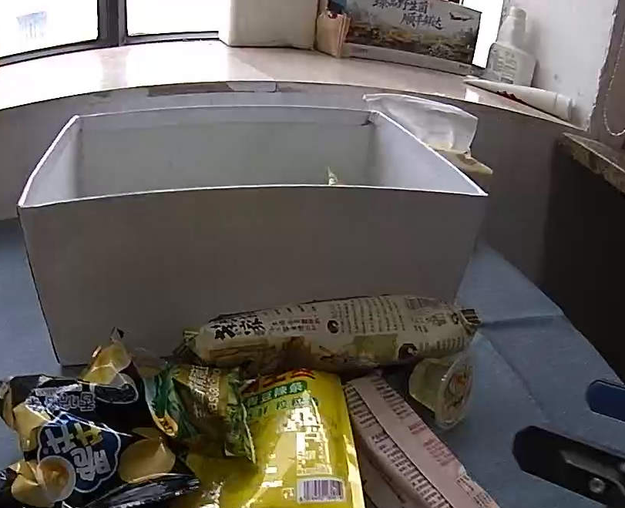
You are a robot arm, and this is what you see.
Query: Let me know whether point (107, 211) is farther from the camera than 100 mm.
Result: Yes
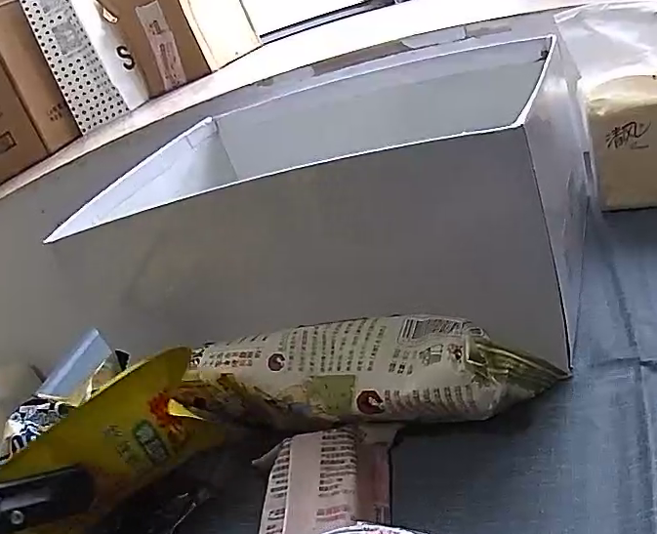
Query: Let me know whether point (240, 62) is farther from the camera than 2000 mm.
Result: No
